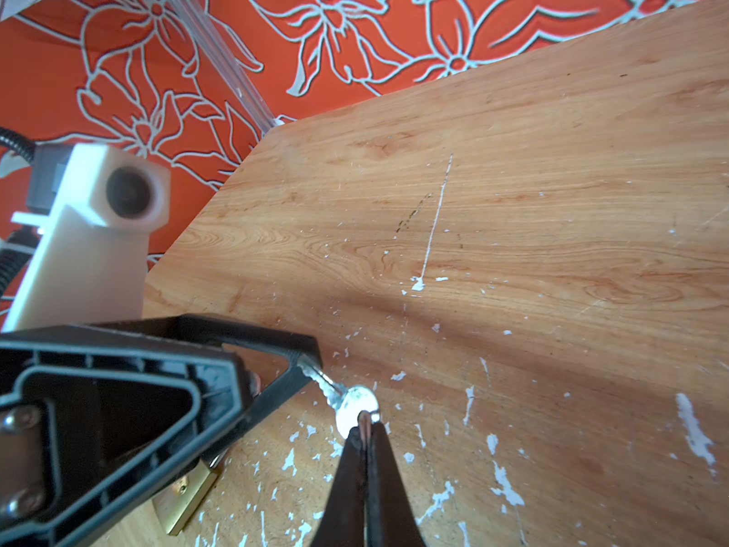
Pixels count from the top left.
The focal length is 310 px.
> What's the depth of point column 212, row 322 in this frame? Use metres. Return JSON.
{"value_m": 0.152}
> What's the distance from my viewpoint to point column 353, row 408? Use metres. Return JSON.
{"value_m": 0.104}
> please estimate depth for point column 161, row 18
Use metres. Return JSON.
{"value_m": 0.607}
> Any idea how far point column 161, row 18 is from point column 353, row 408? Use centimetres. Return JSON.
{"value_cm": 83.3}
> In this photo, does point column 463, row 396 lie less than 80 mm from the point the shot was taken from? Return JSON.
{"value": false}
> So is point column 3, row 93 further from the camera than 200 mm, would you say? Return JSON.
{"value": true}
